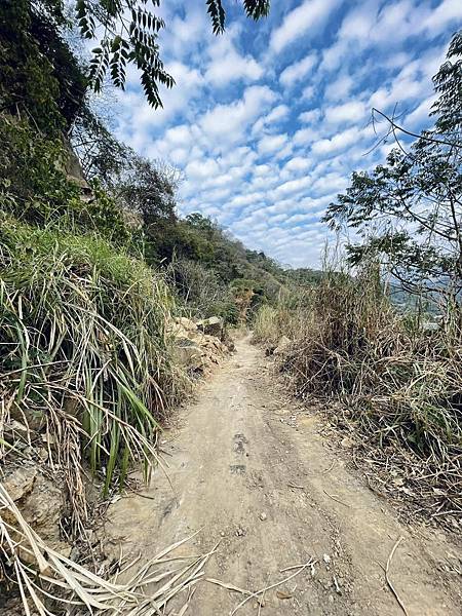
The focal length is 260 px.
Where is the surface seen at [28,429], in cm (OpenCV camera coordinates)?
(-82, 49, 103)

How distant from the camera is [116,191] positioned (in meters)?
8.20

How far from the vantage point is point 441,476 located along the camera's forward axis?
1.33 m

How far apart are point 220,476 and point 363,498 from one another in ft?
2.45

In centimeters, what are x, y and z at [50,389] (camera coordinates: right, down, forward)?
(-84, 38, 119)

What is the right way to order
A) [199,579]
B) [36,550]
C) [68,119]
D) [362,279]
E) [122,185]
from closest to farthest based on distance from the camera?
[36,550] → [199,579] → [362,279] → [68,119] → [122,185]

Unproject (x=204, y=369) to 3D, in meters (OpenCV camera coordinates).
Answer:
(-0.37, 0.87, 3.66)

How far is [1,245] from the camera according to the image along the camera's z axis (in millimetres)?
1496

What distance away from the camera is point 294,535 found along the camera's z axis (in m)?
1.09

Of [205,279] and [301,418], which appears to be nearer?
[301,418]

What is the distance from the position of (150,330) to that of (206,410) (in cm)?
96

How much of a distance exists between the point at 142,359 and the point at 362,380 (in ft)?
5.61

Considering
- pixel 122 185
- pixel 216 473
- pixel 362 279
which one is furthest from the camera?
pixel 122 185

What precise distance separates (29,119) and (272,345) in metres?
5.30

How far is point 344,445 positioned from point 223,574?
1.10 m

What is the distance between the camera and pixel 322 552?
39.8 inches

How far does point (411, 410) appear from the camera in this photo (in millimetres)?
1599

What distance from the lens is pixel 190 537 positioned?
43.4 inches

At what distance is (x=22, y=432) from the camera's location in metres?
1.03

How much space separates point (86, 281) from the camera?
1.61 m

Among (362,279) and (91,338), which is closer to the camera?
(91,338)

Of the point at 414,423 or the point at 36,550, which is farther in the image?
the point at 414,423

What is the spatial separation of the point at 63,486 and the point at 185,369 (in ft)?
6.53
